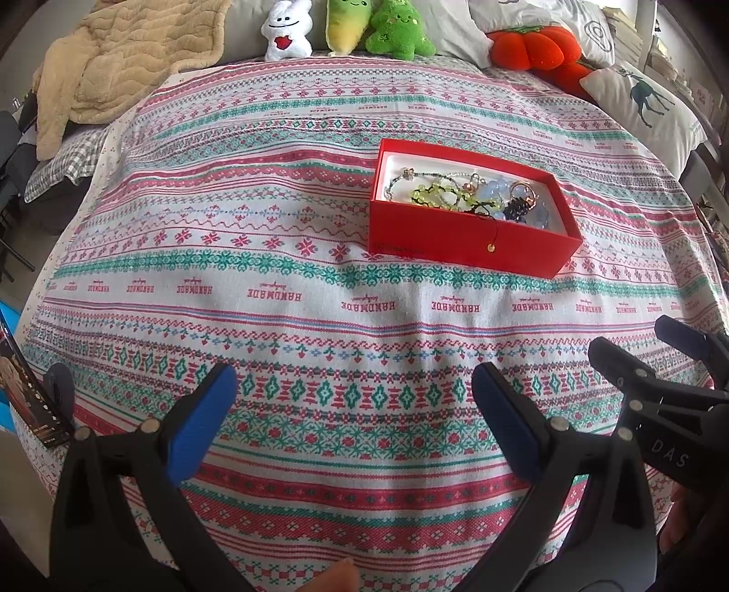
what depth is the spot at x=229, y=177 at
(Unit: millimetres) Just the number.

265

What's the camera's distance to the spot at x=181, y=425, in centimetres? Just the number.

6.4

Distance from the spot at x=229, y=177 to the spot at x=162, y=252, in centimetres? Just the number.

11.0

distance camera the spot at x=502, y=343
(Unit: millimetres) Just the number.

190

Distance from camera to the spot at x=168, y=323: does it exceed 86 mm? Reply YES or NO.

YES

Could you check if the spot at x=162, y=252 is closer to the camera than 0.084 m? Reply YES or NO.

NO

